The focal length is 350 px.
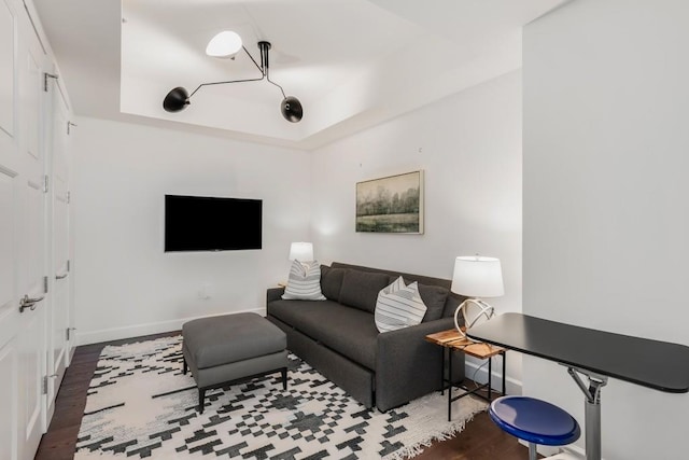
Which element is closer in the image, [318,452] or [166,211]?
[318,452]

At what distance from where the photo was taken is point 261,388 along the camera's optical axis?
2834 mm

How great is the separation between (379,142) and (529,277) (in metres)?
2.48

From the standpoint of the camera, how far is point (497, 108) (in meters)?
2.82

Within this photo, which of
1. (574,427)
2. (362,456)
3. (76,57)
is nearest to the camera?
(574,427)

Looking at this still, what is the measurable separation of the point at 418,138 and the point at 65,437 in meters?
3.65

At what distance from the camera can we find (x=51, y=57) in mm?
2311

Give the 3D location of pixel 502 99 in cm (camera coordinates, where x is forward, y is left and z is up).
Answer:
(279, -128, 105)

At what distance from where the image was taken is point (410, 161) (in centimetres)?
365

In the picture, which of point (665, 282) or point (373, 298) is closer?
point (665, 282)

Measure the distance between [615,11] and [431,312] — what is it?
2.19m

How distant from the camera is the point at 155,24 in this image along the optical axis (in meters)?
2.74

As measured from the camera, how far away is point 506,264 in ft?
9.06

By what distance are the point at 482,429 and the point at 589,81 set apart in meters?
2.17

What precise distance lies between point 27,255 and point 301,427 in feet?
6.04

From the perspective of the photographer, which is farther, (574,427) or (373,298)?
(373,298)

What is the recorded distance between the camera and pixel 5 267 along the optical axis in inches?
56.0

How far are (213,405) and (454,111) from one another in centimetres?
318

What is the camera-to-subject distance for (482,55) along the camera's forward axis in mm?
2482

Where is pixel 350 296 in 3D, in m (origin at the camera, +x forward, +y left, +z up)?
(3.73, -0.06, -0.72)

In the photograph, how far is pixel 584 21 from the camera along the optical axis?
1.82 metres

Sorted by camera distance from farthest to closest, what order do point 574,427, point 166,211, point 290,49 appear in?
point 166,211 > point 290,49 > point 574,427

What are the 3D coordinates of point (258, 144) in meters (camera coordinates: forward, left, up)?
(4.98, 1.24, 1.23)
